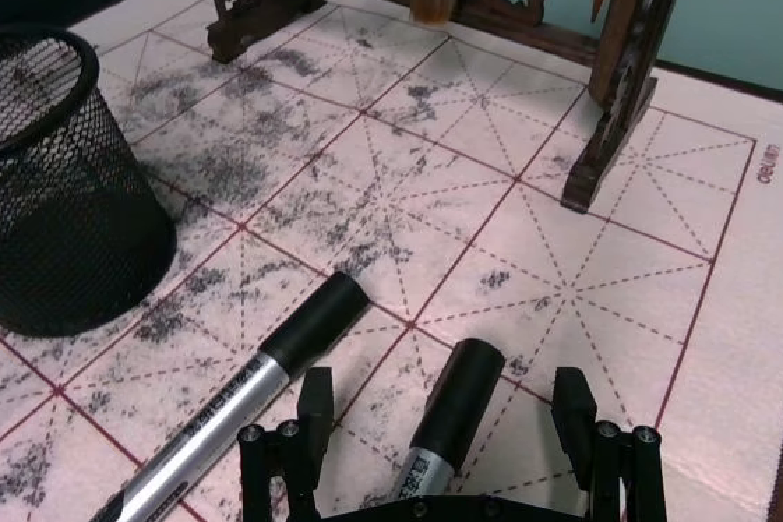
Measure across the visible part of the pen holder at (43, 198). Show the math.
Real size ≈ 12.2 cm
Edge pixels: (75, 35), (75, 334)
Apparent size = 334 - 35 = 299 px
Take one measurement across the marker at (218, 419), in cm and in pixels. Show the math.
Real size ≈ 1.6 cm
Edge pixels: (204, 406), (235, 436)
Apparent size = √((235 - 204)² + (436 - 406)²) = 43 px
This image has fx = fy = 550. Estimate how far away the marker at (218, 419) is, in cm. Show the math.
Depth = focal length · real size / apparent size = 550 · 1.6 / 43 = 20.5 cm
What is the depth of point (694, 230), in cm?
26.2
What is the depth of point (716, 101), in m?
0.329
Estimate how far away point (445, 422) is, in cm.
18.7
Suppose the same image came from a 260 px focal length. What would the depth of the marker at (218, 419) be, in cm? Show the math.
Depth = focal length · real size / apparent size = 260 · 1.6 / 43 = 9.7 cm
